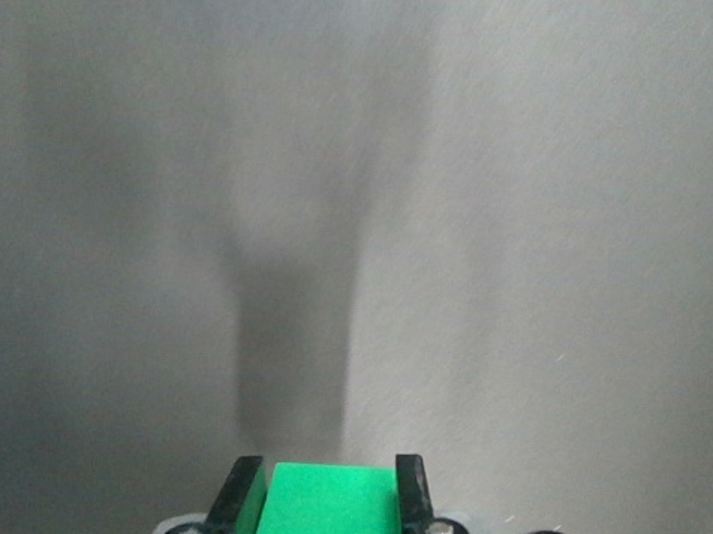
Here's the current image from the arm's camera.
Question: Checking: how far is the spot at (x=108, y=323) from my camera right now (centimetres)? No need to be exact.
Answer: Its depth is about 23 centimetres.

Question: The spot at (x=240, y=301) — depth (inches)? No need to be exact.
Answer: Close to 9 inches.

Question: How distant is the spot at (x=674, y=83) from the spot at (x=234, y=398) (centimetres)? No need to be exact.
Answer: Roughly 21 centimetres in a straight line.

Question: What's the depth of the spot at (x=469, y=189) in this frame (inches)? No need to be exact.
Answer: Roughly 9 inches.

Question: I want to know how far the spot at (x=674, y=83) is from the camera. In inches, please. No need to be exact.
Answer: 9 inches from the camera.

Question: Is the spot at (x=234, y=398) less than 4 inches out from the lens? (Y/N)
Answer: N

